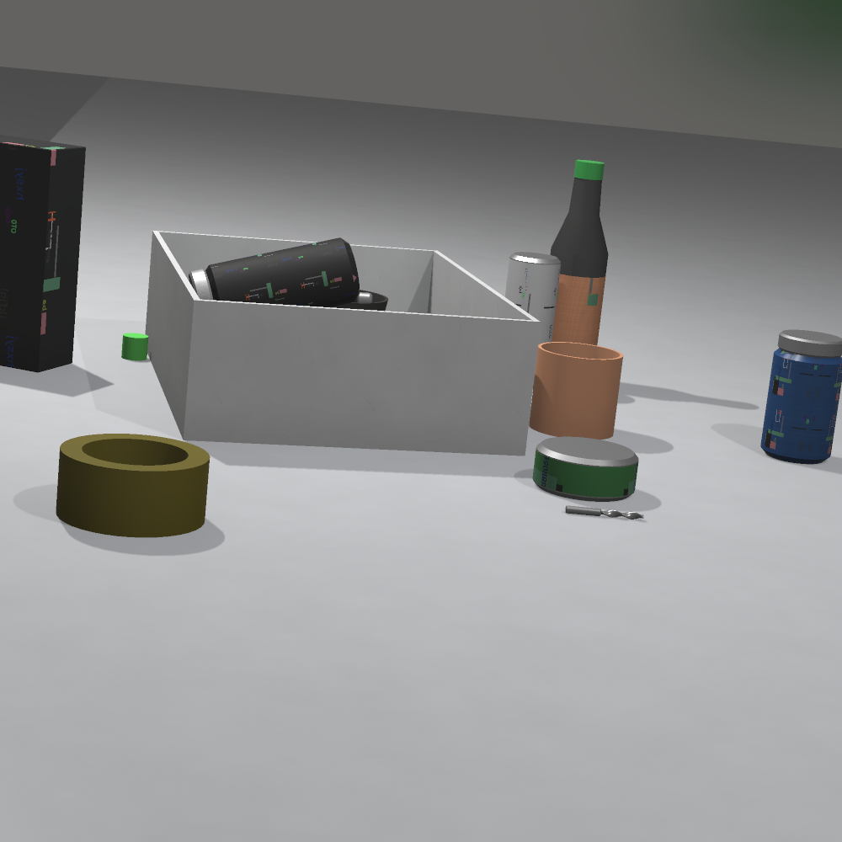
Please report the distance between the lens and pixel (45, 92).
Estimated at 5.25 m.
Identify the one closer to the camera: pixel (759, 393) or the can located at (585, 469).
the can located at (585, 469)
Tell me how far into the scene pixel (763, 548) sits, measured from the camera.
Looks like 1.52 m.
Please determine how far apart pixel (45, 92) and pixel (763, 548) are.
4.05 m
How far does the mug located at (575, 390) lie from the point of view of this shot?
Roughly 1.81 m.
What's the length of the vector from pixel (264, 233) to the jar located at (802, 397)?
Just about 1.34 m.
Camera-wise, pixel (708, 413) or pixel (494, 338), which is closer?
Closer: pixel (494, 338)
